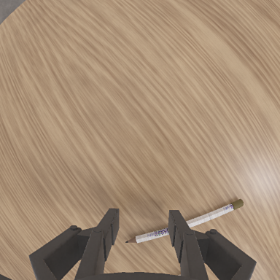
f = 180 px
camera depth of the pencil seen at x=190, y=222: 5.6in.
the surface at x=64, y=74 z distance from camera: 6.1in.
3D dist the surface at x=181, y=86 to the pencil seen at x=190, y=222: 4.8in.
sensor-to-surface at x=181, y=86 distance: 5.9in.
